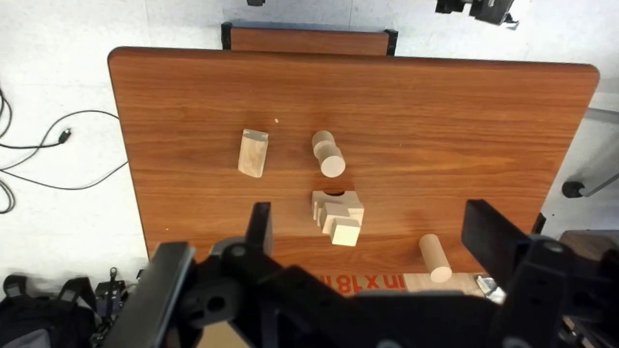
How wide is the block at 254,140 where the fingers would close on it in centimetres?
approximately 3.2 cm
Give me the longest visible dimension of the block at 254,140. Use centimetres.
approximately 5.6 cm
